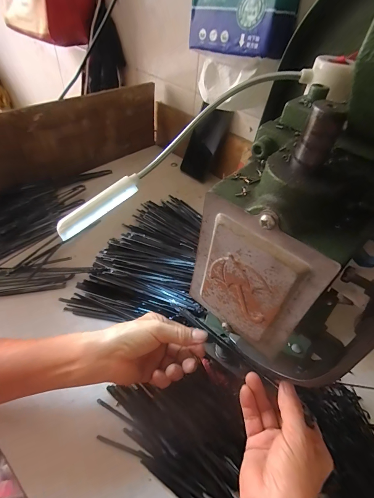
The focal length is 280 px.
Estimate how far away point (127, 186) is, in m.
0.238
